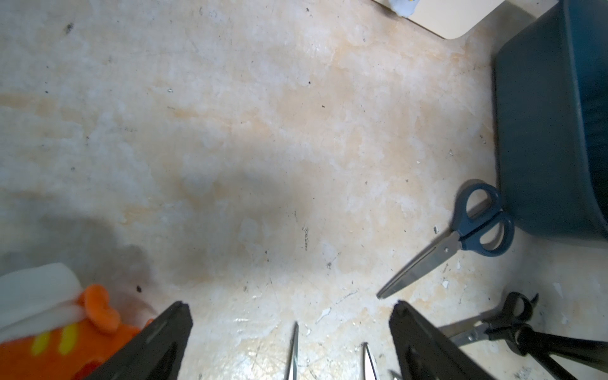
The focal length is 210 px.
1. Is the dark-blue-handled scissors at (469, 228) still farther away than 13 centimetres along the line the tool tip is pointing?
No
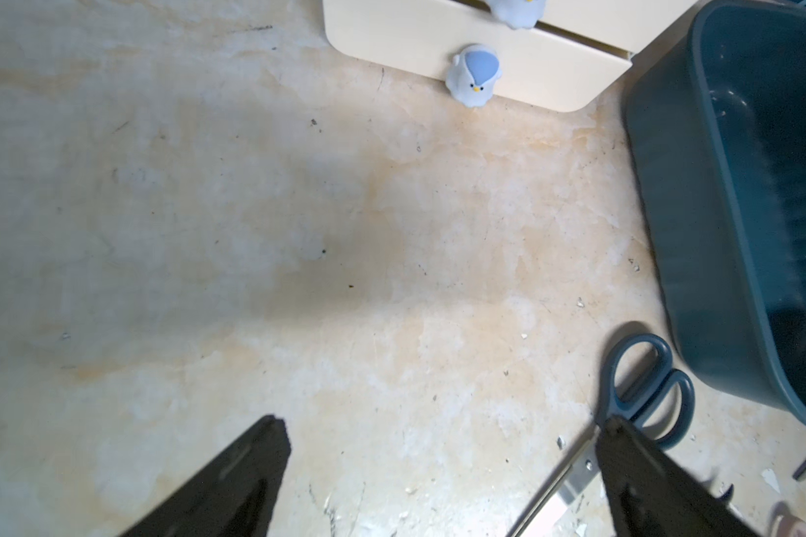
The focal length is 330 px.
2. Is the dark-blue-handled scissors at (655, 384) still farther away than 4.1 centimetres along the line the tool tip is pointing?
Yes
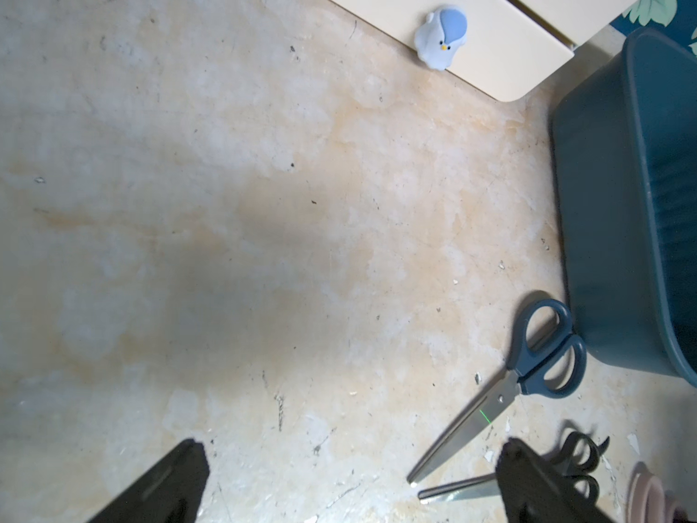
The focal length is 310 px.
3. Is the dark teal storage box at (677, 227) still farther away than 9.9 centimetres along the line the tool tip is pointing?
Yes
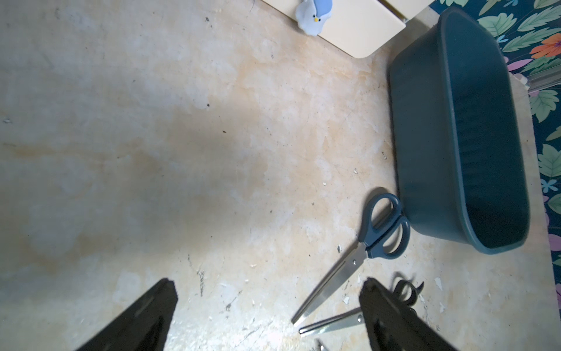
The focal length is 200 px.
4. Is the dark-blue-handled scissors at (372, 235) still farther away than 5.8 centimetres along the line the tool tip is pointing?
Yes
